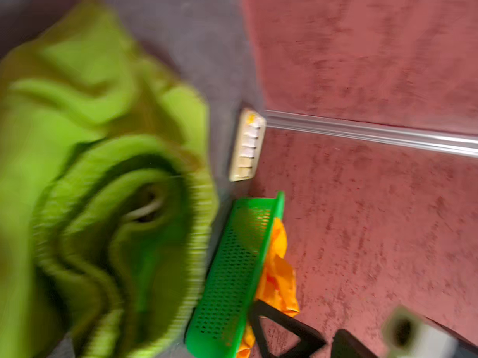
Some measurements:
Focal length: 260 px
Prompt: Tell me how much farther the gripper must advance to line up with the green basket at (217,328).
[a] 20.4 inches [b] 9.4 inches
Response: [b] 9.4 inches

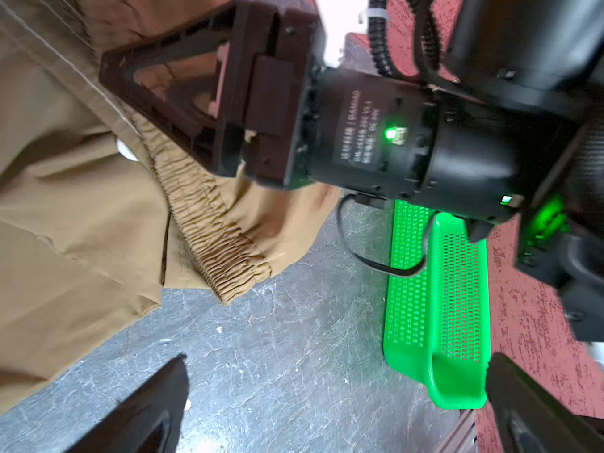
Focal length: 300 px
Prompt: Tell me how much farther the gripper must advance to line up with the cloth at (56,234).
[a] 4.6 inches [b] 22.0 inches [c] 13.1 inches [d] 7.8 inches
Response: [a] 4.6 inches

